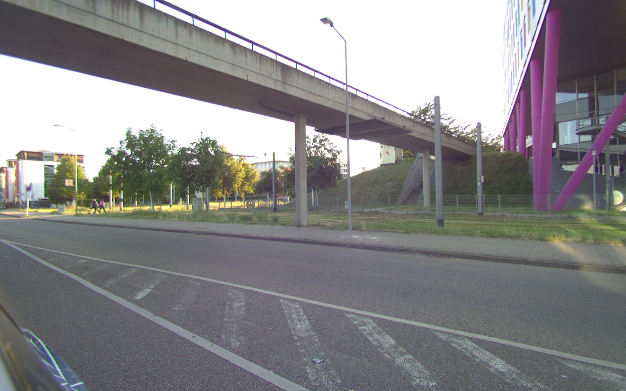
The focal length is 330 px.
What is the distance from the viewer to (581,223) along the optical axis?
1691 centimetres

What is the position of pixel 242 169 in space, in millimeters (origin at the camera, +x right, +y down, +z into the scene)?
(-11025, -3998, 54249)

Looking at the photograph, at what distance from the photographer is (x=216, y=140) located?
935 inches

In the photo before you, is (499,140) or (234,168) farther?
(499,140)

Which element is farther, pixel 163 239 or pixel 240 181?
pixel 240 181

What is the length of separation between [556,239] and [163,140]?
29.3 m

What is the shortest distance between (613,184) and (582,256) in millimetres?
23228

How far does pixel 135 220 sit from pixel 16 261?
16525mm

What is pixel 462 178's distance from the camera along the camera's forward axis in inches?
1400

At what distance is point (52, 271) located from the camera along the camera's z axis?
6827mm

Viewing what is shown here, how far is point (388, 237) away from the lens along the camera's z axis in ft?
39.1

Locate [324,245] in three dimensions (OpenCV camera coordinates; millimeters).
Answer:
(553, 1683, 11074)

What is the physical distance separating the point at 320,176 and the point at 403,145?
8965 millimetres

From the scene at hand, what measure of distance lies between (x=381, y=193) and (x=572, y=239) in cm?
2990

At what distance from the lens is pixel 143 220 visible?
932 inches

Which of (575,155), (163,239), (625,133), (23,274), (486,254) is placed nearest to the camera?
(23,274)

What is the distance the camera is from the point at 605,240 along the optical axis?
31.6ft

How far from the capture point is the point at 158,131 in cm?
2902

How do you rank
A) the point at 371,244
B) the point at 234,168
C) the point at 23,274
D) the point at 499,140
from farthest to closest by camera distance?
the point at 499,140, the point at 234,168, the point at 371,244, the point at 23,274

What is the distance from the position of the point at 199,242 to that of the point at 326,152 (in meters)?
27.2

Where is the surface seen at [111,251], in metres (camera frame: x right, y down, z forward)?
(-5.95, 1.68, 9.82)

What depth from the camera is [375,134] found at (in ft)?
76.8

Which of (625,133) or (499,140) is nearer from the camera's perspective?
(625,133)
